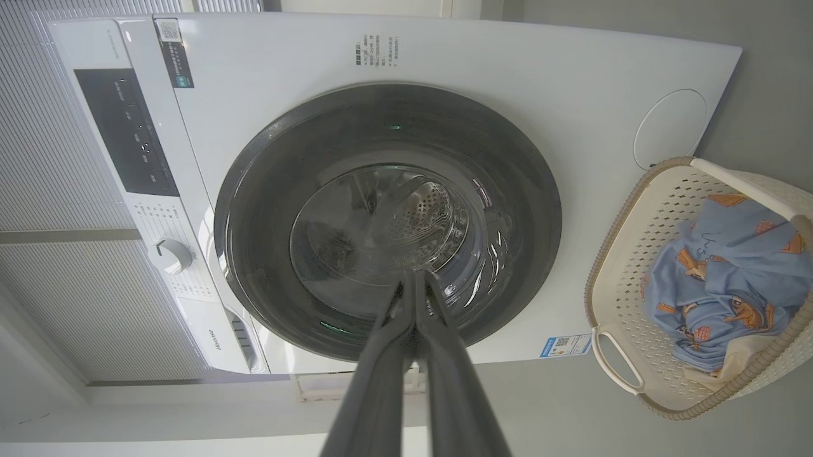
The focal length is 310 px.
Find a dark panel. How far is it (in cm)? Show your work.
Position in the image: (127, 134)
Endpoints: (103, 69), (149, 194)
Span in the image = √((149 − 103)² + (194 − 69)²) = 133 px
Real span ≈ 14.6 cm
Distance = focal length × real span ÷ span in the image = 310 × 14.6 ÷ 133 = 34.0 cm
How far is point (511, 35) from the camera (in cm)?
32.0
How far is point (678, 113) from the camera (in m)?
0.38
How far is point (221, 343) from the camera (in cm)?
53.7
